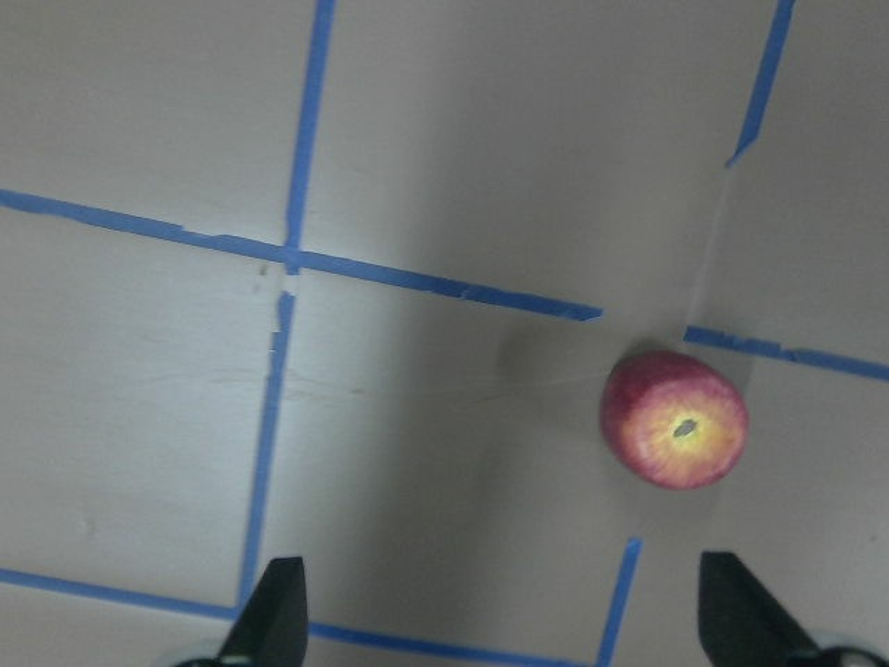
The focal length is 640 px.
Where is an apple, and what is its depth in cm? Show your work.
Position in the image: (671, 416)
Edge pixels: (644, 477), (702, 361)
Apparent span = √((702 - 644)² + (477 - 361)²) = 130 px
Actual span ≈ 6.9 cm
Distance = focal length × actual span / apparent span = 640 × 6.9 / 130 = 34.0 cm
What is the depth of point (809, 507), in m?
0.411
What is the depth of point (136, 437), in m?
0.394
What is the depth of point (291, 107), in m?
0.357
